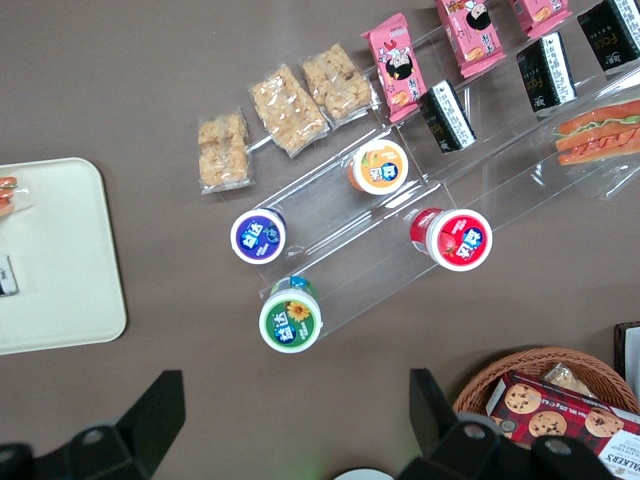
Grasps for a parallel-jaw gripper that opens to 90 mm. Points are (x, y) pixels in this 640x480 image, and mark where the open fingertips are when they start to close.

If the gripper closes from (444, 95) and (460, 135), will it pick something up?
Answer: No

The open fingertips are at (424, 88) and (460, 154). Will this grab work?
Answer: Yes

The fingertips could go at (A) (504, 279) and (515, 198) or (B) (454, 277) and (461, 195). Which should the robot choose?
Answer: B

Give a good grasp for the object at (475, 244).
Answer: [[443, 190], [477, 271]]

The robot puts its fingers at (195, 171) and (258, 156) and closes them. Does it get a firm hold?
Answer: Yes

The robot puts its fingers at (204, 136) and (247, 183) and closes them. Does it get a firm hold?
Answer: No

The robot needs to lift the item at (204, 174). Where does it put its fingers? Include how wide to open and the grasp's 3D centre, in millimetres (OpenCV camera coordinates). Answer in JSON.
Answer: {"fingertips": [[194, 156], [255, 147]], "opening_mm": 84, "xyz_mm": [-134, -120, 521]}

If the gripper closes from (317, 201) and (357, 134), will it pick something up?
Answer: No

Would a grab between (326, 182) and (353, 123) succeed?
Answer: No

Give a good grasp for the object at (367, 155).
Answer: [[342, 174], [409, 162]]

